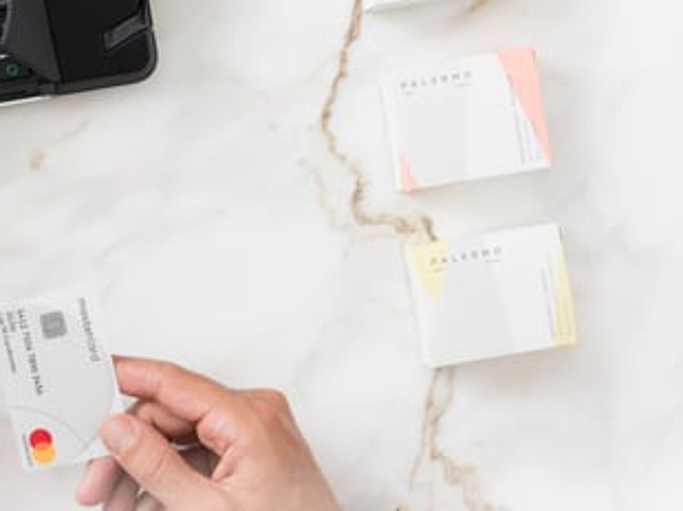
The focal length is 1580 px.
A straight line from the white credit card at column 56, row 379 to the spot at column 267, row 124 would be 7.4 inches long.
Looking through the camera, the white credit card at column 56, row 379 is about 31.6 inches away.
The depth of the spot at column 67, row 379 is 31.6 inches.
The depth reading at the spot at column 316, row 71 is 34.1 inches.
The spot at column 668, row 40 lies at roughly 34.7 inches from the camera.
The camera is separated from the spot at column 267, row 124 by 34.1 inches.
